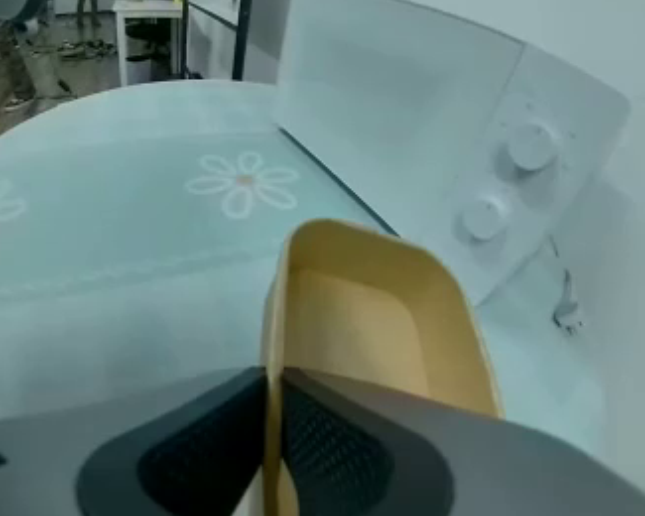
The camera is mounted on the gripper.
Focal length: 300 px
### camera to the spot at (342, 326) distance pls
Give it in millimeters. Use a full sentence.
Measured from the camera, the spot at (342, 326) is 164 millimeters away.

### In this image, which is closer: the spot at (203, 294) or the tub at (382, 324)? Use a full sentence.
Of the spot at (203, 294) and the tub at (382, 324), the one in front from the camera's view is the tub at (382, 324).

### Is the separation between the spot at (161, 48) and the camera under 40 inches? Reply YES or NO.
NO

